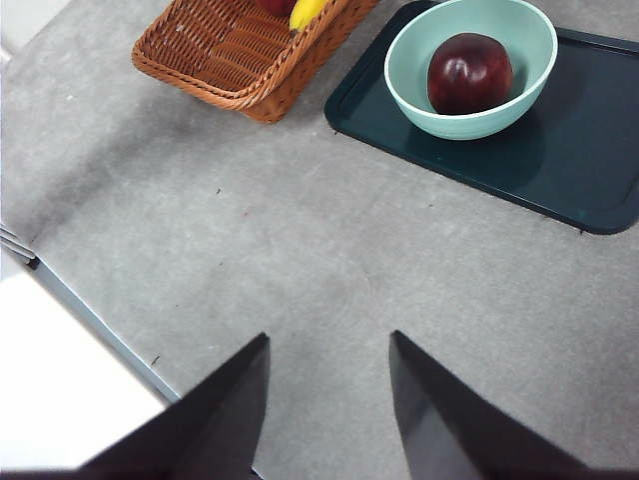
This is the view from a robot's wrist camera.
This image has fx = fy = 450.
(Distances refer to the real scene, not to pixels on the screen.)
A straight line from pixel column 548, row 199 to pixel column 469, row 94 would be 93 millimetres long.
From the camera's viewpoint, the farther of pixel column 548, row 199 and pixel column 344, row 32 is pixel column 344, row 32.
Judging by eye, pixel column 469, row 94 is 325 millimetres from the camera.
Out of pixel column 511, row 129 and pixel column 303, row 82, the one further from the camera is pixel column 303, row 82.
Along the camera's viewing axis, pixel column 203, row 364 is 345 millimetres out.
Measured from the camera, pixel column 422, row 169 is 364 millimetres away.
